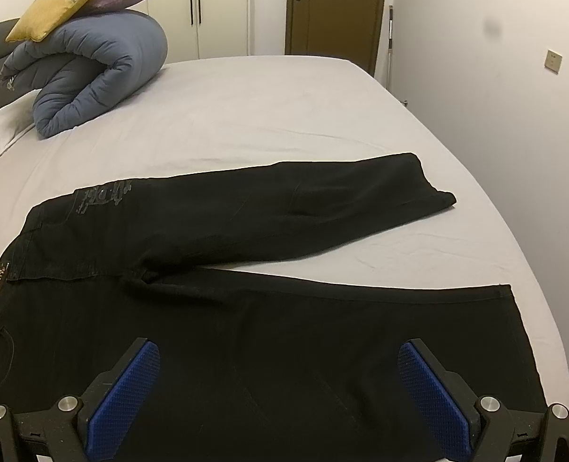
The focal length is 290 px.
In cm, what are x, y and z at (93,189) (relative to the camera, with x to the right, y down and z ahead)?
(-32.5, -8.1, 41.8)

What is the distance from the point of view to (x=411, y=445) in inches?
7.05

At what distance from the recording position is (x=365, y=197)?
449 millimetres

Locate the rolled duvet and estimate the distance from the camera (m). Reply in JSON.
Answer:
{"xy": [88, 81], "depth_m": 0.776}

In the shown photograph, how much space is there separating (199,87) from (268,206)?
0.78m

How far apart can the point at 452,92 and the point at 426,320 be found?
7.378 feet

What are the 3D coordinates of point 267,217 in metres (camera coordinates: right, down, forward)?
(-0.023, -0.018, 0.393)

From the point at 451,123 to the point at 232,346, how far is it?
2343 millimetres

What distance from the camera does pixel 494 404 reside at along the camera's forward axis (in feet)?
0.18

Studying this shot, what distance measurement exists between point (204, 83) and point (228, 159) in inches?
25.10

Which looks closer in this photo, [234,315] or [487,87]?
[234,315]

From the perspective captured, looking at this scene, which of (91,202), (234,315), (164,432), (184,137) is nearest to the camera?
(164,432)

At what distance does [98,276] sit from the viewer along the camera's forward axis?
0.29 meters

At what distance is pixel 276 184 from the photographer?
0.46 meters

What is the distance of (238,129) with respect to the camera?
25.52 inches

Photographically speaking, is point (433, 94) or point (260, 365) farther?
point (433, 94)

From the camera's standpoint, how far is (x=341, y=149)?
594 mm

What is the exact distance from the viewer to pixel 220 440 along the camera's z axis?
0.18 m
